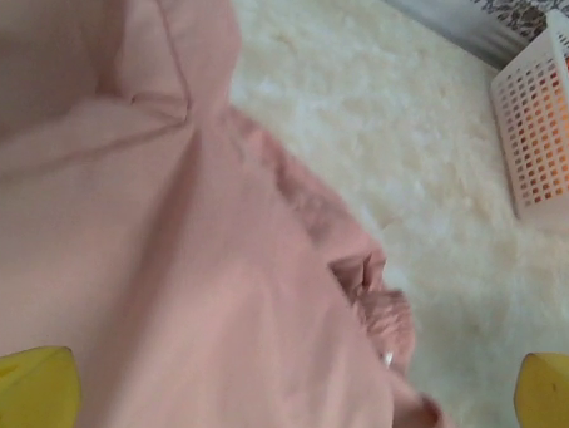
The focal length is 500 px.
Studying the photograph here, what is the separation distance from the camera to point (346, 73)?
0.445m

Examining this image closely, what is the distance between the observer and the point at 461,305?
0.454 metres

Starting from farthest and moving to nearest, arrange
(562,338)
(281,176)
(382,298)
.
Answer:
(562,338) → (281,176) → (382,298)

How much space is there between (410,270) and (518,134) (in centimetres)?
26.0

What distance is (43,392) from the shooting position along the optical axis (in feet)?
0.279

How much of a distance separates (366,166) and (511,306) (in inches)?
8.99

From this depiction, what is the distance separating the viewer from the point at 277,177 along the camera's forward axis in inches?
13.20

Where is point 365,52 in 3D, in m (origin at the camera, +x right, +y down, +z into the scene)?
(0.079, -0.157, 0.473)

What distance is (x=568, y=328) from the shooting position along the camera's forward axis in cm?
57.1

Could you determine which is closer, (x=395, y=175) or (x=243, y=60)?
(x=243, y=60)

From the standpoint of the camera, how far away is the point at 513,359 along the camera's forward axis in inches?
18.91

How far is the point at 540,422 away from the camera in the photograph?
0.286 feet

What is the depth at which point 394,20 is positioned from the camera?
0.525 metres

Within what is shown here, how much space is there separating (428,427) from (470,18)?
1.739 ft

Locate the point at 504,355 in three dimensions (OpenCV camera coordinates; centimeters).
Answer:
(21.2, 13.6, 47.3)

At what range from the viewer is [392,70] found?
19.45 inches

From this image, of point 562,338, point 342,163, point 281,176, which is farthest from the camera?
point 562,338

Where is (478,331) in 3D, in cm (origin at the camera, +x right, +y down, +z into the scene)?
(18.0, 10.9, 45.8)

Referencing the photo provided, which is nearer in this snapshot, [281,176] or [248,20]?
[281,176]

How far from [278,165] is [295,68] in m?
0.107

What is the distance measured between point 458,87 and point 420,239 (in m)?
0.229

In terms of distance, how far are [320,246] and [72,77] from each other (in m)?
0.174

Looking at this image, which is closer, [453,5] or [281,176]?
[281,176]
